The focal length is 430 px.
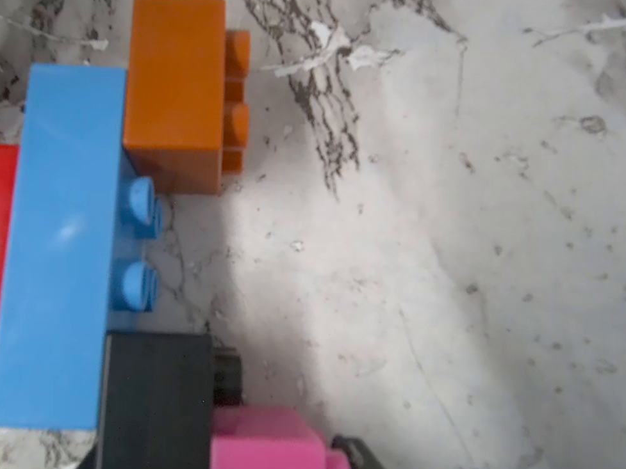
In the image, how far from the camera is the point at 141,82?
3.10 inches

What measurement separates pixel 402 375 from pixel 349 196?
4.3 cm

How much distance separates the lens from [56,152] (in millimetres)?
73

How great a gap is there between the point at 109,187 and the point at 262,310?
0.160ft

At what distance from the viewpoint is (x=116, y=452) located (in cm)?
6.5

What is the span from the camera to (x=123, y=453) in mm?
65

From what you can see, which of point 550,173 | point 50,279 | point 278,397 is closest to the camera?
point 50,279

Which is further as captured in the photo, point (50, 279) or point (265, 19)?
point (265, 19)

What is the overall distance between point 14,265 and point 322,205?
7.4 centimetres

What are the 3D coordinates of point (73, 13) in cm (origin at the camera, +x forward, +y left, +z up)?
(10.9, 6.7, 5.9)

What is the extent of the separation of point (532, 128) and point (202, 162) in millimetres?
94

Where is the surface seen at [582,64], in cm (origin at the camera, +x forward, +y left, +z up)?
(14.1, -7.3, 4.5)

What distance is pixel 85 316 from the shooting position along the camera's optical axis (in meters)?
0.069

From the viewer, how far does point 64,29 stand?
10.7cm

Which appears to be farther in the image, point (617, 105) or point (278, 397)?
point (617, 105)

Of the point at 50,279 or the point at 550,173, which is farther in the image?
the point at 550,173

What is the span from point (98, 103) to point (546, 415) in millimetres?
123

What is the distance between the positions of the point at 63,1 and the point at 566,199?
0.482ft

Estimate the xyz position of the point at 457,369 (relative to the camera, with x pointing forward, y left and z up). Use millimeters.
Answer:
(117, -33, -31)

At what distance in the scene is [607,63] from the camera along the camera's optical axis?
14.3cm

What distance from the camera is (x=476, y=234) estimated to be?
0.408 ft

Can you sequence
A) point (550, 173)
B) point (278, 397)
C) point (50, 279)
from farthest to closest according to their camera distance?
point (550, 173)
point (278, 397)
point (50, 279)

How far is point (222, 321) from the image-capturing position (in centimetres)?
10.5
